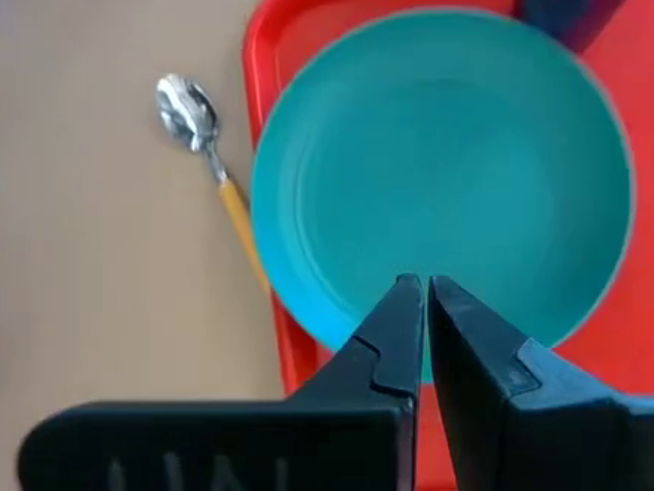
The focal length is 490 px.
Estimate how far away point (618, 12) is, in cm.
36.3
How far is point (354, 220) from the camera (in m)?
0.35
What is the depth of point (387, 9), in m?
0.38
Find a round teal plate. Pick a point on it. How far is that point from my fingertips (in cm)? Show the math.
Where the fingertips would meet: at (435, 306), depth ≈ 10.9 cm
Round teal plate: at (444, 167), depth ≈ 34.6 cm
Ahead = object depth - fingertip depth = 34.6 - 10.9 = 23.7 cm
Right of the fingertips ≈ 2.9 cm
Down from the fingertips ≈ -5.8 cm
Distance = √(ahead² + right² + down²) = √(23.7² + 2.9² + (-5.8)²) = 24.6 cm
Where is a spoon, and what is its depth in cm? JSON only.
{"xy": [188, 115], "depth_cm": 39.0}
